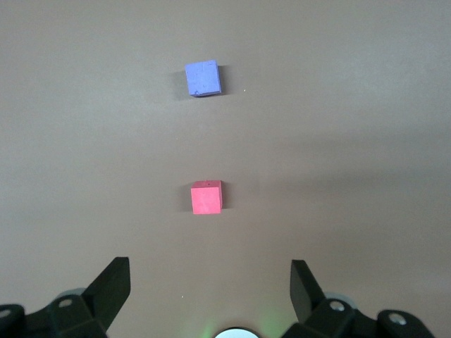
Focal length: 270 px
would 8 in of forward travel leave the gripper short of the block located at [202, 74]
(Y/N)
Y
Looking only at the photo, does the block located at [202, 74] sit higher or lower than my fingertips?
The block located at [202, 74] is higher in the photo.
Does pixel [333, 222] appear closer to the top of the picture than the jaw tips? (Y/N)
Y.
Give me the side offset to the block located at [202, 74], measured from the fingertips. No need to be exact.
Best guess: 4 cm left.
